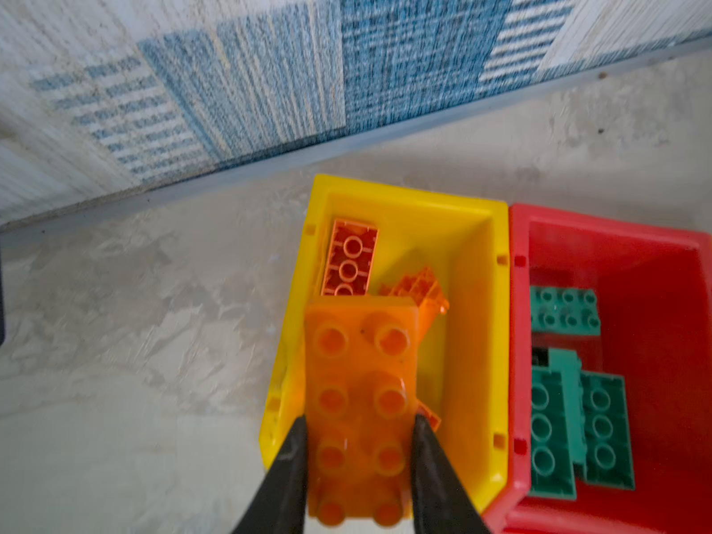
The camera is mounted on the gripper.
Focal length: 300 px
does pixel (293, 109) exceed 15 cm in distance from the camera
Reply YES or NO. YES.
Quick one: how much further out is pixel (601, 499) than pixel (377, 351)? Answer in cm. About 10.5 cm.
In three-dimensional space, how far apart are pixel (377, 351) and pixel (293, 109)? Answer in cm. About 23.6 cm.
